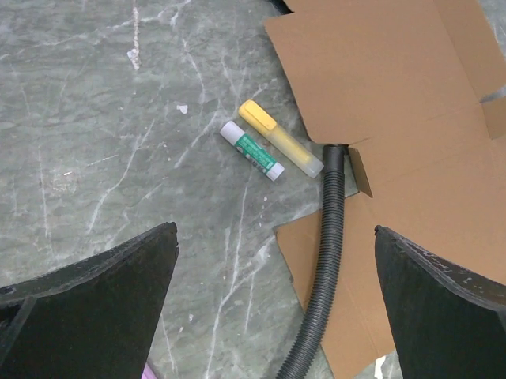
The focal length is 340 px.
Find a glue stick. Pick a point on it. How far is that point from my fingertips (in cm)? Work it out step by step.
Where the fingertips would meet: pixel (274, 231), depth: about 14.9 cm
Glue stick: pixel (241, 141), depth: about 37.2 cm
Forward = object depth - fingertip depth = 37.2 - 14.9 = 22.3 cm
Right of the fingertips: about -4.5 cm
Down from the fingertips: about -7.2 cm
Total distance = sqrt(forward^2 + right^2 + down^2) = sqrt(22.3^2 + (-4.5)^2 + (-7.2)^2) = 23.9 cm
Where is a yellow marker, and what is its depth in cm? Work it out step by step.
Position in the image: (251, 110)
Opposite edges: (242, 104), (318, 172)
Apparent size = sqrt((318 - 242)^2 + (172 - 104)^2) = 102 px
Real size: about 11.6 cm
Distance = focal length * real size / apparent size = 340 * 11.6 / 102 = 38.7 cm
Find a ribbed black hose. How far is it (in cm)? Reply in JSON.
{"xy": [297, 362], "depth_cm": 32.0}
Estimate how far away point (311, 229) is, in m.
0.388
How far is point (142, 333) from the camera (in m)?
0.115
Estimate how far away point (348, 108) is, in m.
0.421
